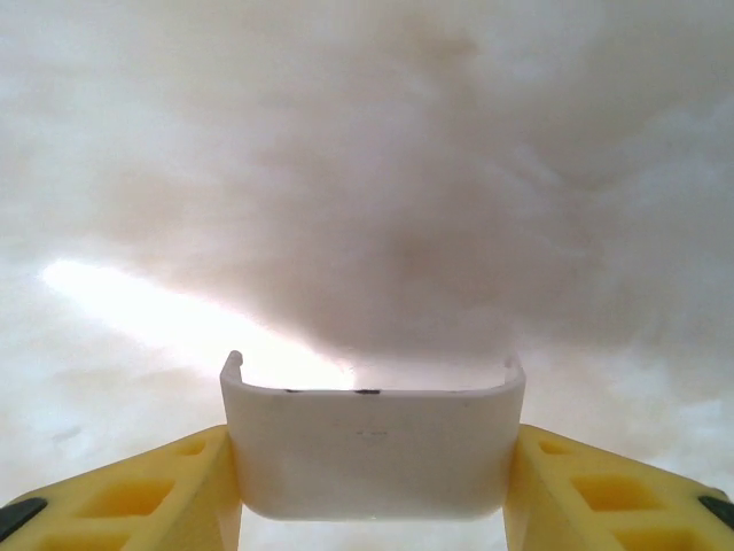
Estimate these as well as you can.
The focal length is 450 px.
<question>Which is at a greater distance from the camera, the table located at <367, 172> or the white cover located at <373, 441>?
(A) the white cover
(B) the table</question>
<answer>(B) the table</answer>
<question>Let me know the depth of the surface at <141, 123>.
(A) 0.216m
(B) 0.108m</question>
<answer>(B) 0.108m</answer>
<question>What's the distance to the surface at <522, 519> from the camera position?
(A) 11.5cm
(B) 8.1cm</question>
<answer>(B) 8.1cm</answer>
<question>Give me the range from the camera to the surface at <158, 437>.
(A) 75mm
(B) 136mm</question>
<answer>(B) 136mm</answer>
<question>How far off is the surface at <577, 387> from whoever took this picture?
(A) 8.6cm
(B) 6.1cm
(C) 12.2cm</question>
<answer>(C) 12.2cm</answer>
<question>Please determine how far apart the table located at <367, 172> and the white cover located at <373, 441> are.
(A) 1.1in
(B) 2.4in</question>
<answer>(B) 2.4in</answer>
